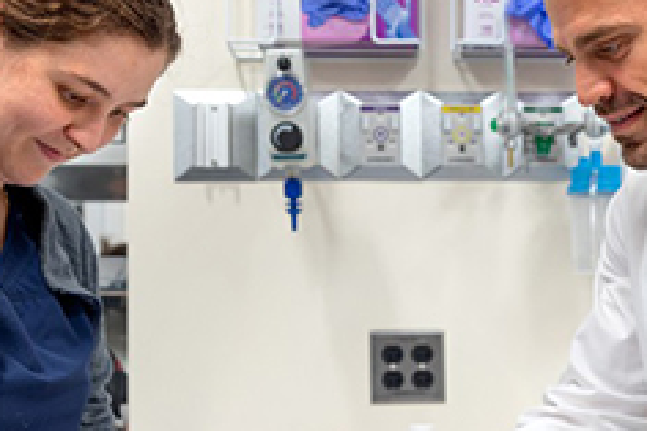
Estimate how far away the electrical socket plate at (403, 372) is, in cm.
225.8
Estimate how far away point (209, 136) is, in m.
2.225
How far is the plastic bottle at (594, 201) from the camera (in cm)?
224.4
